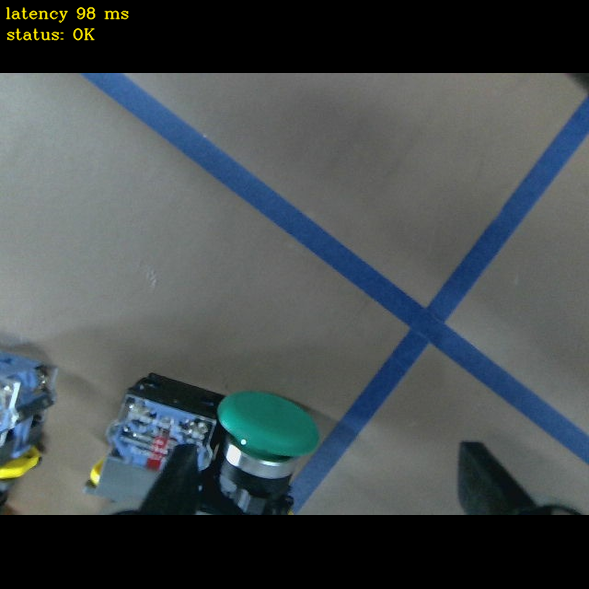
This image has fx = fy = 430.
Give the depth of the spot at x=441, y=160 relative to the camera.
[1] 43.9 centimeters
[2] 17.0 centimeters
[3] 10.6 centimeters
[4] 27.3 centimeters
2
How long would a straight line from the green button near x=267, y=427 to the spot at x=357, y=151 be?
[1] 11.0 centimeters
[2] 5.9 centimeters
1
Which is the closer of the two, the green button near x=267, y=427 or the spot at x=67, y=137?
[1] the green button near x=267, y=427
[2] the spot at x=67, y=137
1
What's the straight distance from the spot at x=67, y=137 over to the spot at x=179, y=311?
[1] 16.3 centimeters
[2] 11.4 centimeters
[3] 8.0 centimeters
3
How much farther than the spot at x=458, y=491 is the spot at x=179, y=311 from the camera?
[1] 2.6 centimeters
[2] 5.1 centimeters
1
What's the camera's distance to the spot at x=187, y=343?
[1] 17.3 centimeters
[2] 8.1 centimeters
1
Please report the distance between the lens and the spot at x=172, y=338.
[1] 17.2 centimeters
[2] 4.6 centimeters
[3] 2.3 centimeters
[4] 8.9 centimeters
1
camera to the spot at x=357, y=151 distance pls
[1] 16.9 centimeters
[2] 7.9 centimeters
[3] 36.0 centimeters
1
